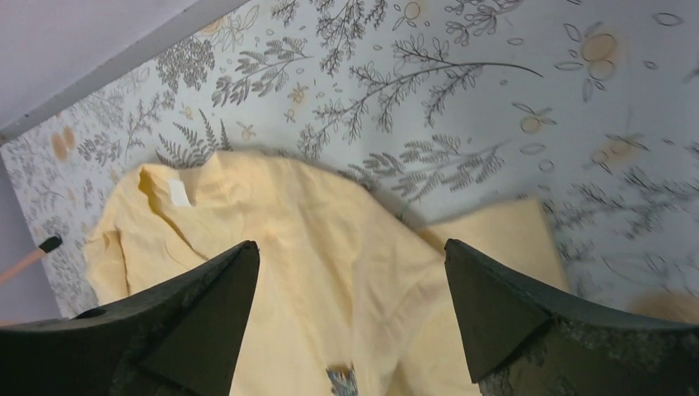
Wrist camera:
The surface at 626,238: more than 400 mm from the lens or not? Write 1 for yes and 0 for no.
0
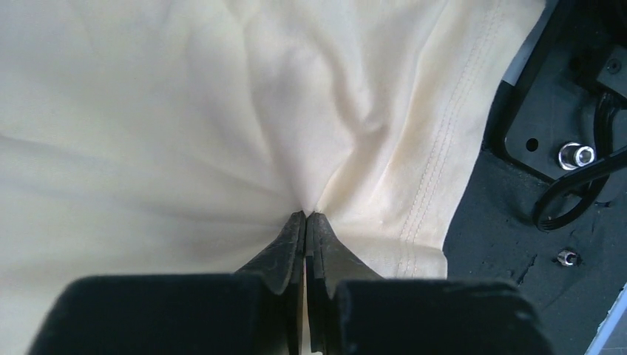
The surface at 195,216: more than 69 mm from the lens or not? Write 1 for yes and 0 for no.
1
